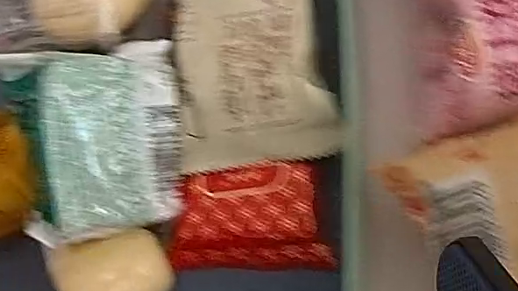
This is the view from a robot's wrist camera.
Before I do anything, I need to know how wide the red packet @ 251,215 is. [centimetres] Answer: 4.8
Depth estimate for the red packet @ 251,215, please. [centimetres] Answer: 18.4
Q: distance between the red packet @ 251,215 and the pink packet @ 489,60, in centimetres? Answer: 9.5
